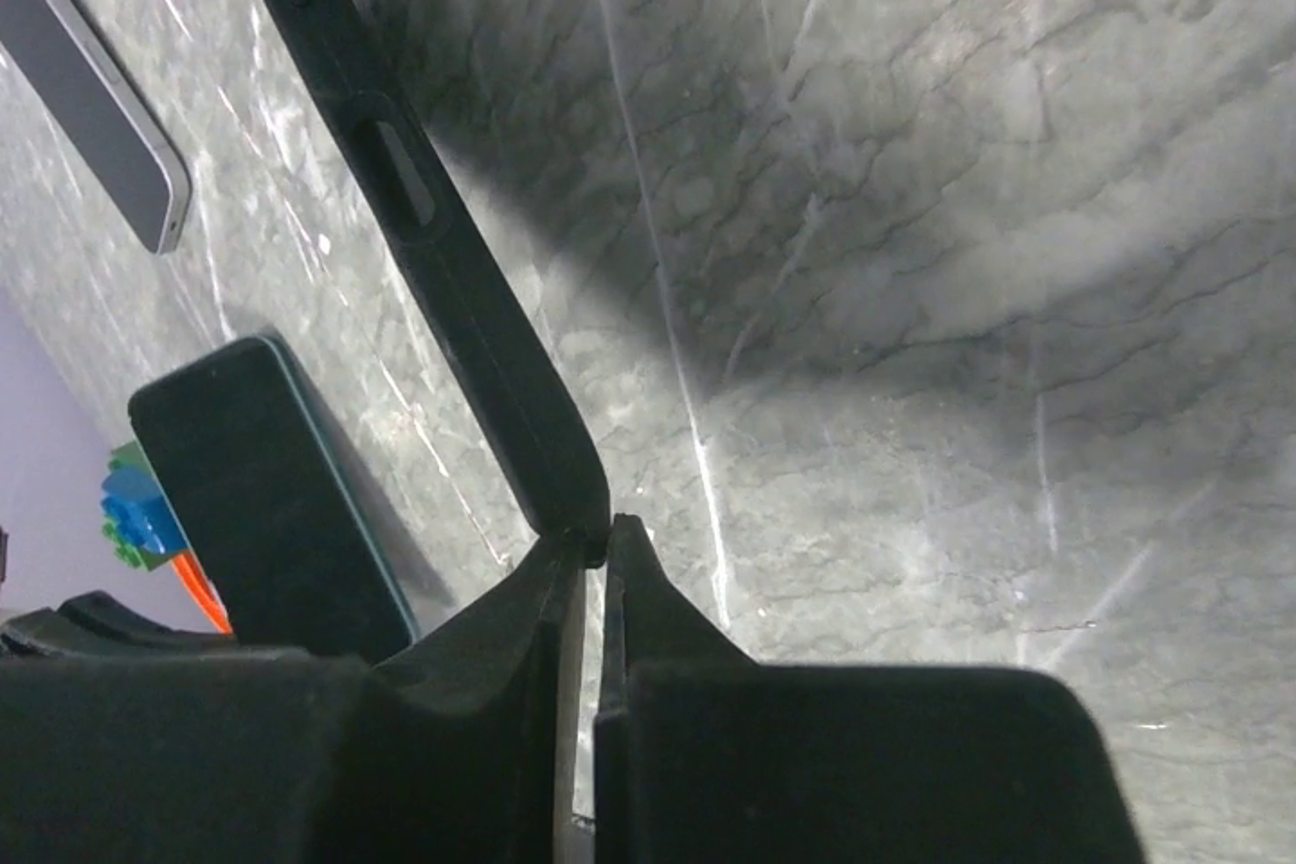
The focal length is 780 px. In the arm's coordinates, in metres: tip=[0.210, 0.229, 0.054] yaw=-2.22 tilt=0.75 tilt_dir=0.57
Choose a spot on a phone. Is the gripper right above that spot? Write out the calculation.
Phone: at (283, 540)
Going straight down, the gripper lands at: (733, 424)
Gap right in the image ≈ -0.180 m
Gap up in the image ≈ -0.120 m
Image right, in the arm's axes = (cos(yaw), sin(yaw)) = (cos(-2.22), sin(-2.22)) = (-0.605, -0.797)
Image up, in the arm's axes = (-sin(yaw), cos(yaw)) = (0.797, -0.605)
Move = gap right × image right + gap up × image up = -0.180 × (-0.605, -0.797) + (-0.120) × (0.797, -0.605) = (0.013, 0.216) m
Goal = tip + move = (0.210, 0.229) + (0.013, 0.216) = (0.223, 0.445) m
Distance to move = √(0.013² + 0.216²) = 0.216 m
Lined up (within 0.02 m)? 0.216 ≥ 0.02, so no
